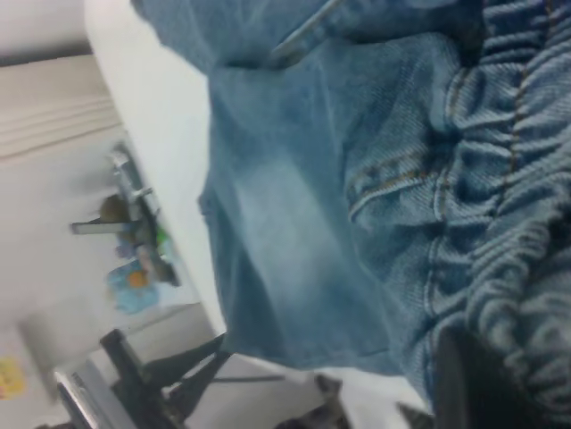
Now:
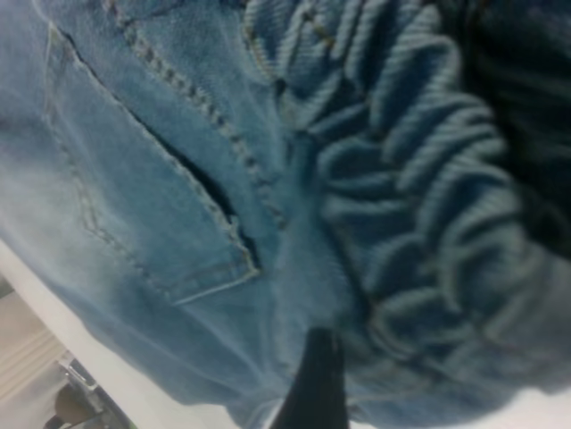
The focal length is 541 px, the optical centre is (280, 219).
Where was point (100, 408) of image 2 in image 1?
[137, 218]
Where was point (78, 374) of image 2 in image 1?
[127, 177]
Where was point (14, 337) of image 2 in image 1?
[81, 92]
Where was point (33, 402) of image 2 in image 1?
[83, 194]
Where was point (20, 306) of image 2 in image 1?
[93, 67]
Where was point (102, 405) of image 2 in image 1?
[140, 215]
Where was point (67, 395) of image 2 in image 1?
[114, 201]
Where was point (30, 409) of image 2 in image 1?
[79, 200]
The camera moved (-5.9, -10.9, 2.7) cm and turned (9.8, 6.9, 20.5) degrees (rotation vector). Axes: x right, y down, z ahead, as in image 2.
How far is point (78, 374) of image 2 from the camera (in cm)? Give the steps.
Match in image 1: (127, 177)
Lens distortion: small
Without the rotation = (127, 177) rotated by (-9.8, -6.9, -20.5) degrees = (65, 340)
Disparity in y = 340 - 374 = -34 px
Pixels from centre = 340 - 219 = 121 px
Depth = (focal length * move down - pixels from centre * move ahead) / disparity = (541 * (-10.9) - 121 * 2.7) / (-34) = (-5896.9 - 326.7) / (-34) = -6223.6 / (-34) = 183.0 cm
